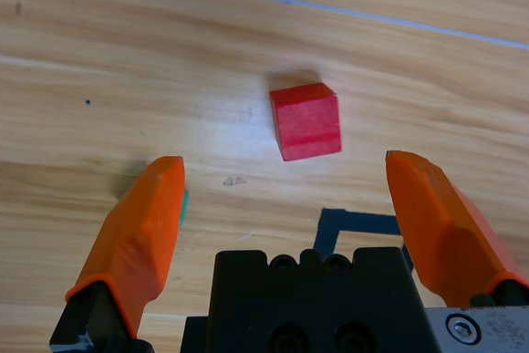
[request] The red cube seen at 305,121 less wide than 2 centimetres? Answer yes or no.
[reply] No.
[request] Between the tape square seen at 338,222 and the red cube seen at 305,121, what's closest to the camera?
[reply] the red cube
